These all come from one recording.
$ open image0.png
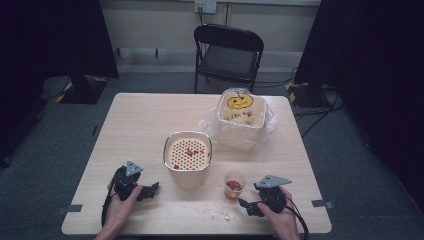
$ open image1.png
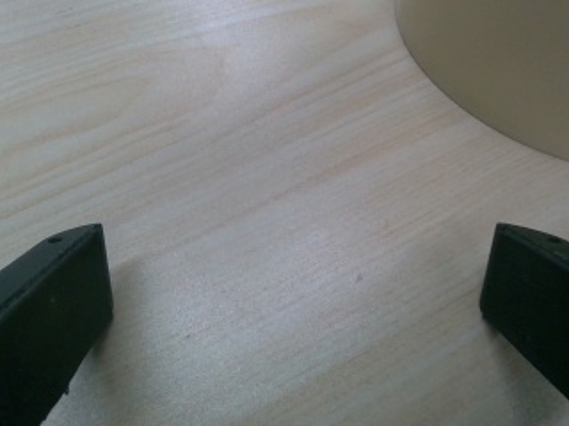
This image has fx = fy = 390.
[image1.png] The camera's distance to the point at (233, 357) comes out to 0.105 m.
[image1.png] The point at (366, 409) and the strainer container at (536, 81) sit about 0.116 m from each other.
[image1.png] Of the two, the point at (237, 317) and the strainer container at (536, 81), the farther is the strainer container at (536, 81).
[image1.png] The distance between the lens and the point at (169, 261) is 0.114 m.
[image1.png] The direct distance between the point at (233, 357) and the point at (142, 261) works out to 0.039 m.
